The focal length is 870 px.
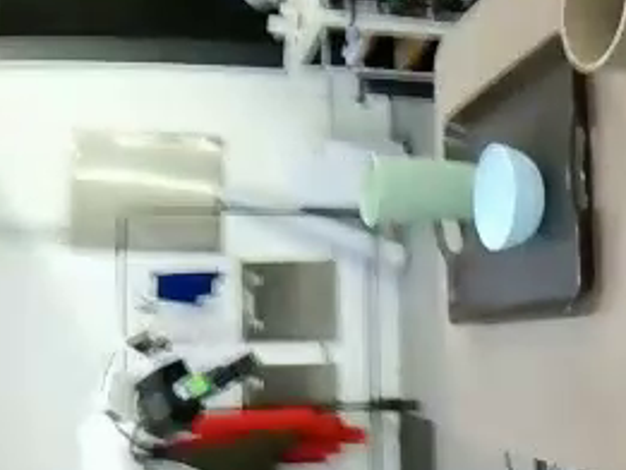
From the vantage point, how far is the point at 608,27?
0.53 metres

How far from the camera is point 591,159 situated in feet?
2.70

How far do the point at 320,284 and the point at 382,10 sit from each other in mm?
1705

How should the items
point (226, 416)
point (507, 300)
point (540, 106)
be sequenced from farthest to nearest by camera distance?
point (226, 416), point (507, 300), point (540, 106)

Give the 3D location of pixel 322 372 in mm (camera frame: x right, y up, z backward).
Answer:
(44, -714, -4493)

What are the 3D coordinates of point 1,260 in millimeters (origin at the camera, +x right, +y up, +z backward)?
(-1613, -100, -4306)

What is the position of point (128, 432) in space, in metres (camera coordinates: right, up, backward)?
(-0.252, -0.257, -1.128)

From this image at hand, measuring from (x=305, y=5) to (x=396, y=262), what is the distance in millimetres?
1706

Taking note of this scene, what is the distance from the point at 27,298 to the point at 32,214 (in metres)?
0.42

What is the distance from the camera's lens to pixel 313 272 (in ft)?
14.94

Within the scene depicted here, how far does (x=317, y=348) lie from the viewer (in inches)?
177.68

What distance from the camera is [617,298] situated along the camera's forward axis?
0.77 m

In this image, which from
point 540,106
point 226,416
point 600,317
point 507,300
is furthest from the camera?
point 226,416

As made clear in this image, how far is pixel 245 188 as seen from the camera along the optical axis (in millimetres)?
4480

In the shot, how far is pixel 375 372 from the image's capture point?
14.821 ft

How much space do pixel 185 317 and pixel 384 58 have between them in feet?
5.38

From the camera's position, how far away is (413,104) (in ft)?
14.51

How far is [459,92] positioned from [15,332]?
3580 mm

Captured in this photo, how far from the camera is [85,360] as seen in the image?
4301 mm

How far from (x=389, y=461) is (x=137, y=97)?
7.582ft

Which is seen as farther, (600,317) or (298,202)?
(298,202)

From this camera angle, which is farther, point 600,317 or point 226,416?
point 226,416

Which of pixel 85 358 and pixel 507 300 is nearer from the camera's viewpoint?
pixel 507 300
